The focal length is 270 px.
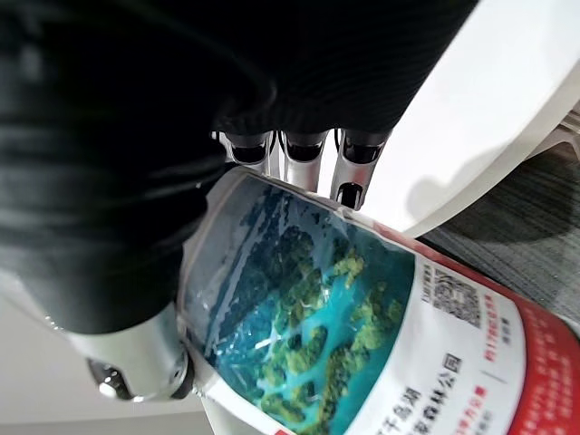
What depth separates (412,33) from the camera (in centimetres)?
5.1

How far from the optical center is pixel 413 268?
0.080m

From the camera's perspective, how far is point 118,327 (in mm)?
60

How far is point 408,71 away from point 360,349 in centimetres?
6.7

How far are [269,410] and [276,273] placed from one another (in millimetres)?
38

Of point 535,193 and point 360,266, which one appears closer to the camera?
point 360,266

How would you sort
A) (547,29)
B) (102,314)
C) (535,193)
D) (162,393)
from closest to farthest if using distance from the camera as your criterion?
(102,314) < (162,393) < (547,29) < (535,193)

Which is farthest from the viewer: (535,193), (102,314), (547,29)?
(535,193)

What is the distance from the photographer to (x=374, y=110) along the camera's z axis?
73 millimetres

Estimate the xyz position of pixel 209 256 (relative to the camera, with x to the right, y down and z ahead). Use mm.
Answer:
(-22, 8, 82)

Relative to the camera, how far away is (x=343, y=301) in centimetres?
7.5

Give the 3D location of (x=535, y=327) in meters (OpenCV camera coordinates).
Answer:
(0.071, 0.028, 0.076)

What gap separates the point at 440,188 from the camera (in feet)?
0.659

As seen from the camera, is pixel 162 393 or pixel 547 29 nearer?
pixel 162 393

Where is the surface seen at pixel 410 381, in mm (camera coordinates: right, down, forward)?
(32, 38, 67)

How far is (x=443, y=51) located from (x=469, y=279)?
0.210 ft

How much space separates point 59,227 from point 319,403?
0.070 meters

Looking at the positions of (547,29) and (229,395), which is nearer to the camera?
(229,395)

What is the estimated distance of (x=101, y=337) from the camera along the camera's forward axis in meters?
0.060

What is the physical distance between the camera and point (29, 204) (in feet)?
0.139

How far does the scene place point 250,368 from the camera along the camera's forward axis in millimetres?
76

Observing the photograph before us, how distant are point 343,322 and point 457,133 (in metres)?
0.168
